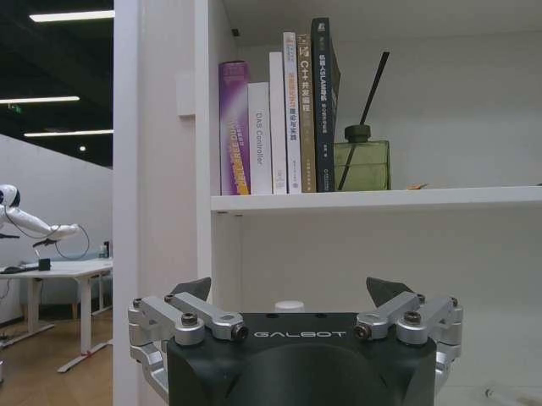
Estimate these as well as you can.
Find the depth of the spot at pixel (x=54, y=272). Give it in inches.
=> 107.9 inches
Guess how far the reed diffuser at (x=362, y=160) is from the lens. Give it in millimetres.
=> 519 millimetres
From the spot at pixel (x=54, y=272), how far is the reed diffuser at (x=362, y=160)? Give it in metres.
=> 3.003 metres
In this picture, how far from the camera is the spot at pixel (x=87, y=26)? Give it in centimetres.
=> 445.3 centimetres
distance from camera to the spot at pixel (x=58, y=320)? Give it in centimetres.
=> 387.6 centimetres
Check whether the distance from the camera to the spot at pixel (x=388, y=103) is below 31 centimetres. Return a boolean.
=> false
